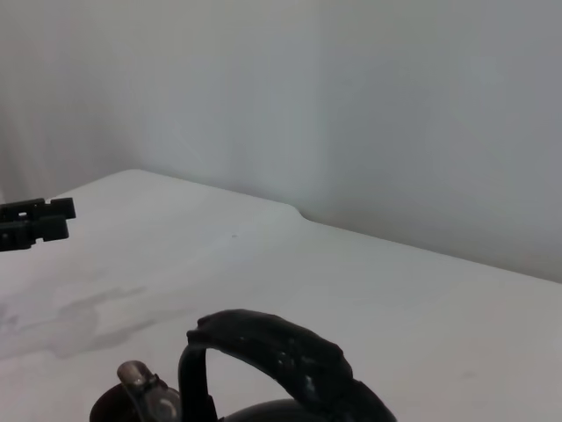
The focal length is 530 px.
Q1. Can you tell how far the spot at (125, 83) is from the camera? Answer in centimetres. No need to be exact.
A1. 90 centimetres.

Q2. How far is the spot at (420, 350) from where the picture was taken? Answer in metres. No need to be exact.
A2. 0.40 metres.

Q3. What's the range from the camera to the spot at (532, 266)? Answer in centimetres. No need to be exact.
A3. 50 centimetres.

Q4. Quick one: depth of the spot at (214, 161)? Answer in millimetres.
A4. 807 millimetres.

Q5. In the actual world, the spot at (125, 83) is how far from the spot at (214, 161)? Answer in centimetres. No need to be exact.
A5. 23 centimetres.

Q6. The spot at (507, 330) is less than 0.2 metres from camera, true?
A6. No.

